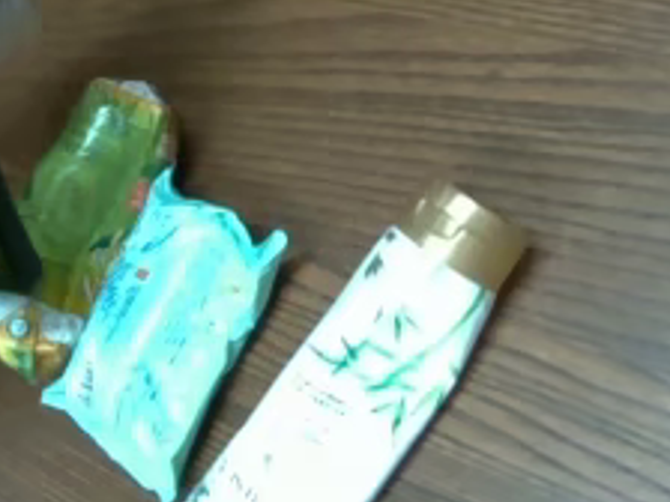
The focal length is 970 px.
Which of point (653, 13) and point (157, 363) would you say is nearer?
point (653, 13)

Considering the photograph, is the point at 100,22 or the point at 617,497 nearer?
the point at 617,497

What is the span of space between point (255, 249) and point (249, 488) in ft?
0.328

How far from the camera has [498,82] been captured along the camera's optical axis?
422 millimetres

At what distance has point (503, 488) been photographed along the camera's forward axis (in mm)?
376

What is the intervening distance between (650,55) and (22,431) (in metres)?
0.343

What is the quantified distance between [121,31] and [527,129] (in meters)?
0.242

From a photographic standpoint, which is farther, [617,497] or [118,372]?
[118,372]

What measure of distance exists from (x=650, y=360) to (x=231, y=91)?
240 millimetres

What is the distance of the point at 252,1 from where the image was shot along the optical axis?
1.621 ft

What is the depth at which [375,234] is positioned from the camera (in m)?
0.429

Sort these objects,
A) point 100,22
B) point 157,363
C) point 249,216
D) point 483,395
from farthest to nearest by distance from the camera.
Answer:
1. point 100,22
2. point 249,216
3. point 157,363
4. point 483,395

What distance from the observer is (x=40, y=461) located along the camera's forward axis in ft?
1.555

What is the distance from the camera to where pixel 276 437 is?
0.385 m

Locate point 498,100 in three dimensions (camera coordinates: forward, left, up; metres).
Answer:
(0.419, -0.070, 0.066)

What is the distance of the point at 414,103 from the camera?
43.7 centimetres

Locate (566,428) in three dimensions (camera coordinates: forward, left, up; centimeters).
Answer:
(37.2, -8.8, -6.7)

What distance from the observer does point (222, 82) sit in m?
0.488

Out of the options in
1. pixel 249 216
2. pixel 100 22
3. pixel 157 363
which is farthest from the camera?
pixel 100 22

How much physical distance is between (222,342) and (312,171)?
0.090m

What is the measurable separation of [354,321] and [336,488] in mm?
65

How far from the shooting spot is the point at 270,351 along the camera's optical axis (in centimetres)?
43.5

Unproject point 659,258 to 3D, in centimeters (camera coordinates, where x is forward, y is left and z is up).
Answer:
(37.4, -12.4, -0.3)
